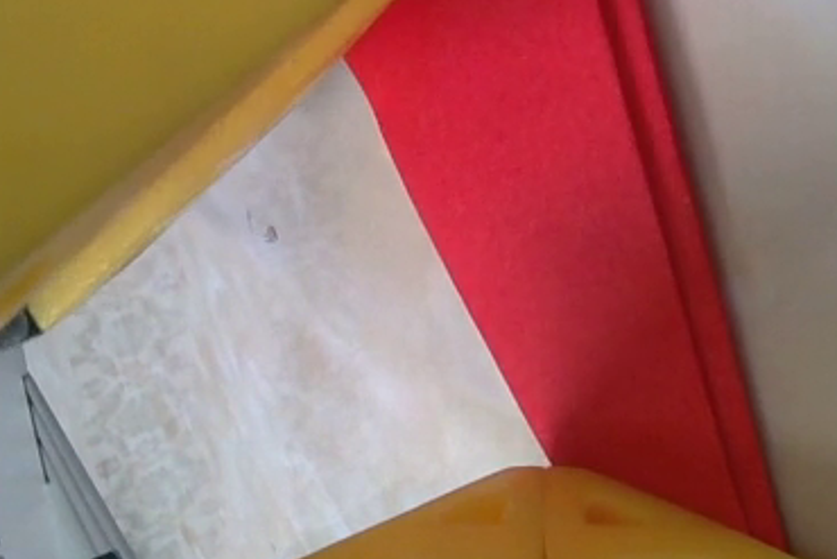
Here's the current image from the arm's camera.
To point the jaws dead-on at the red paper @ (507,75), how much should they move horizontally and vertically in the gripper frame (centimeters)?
left: 0.4 centimeters, up: 4.4 centimeters
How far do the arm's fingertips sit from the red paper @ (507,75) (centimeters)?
4.6 centimeters
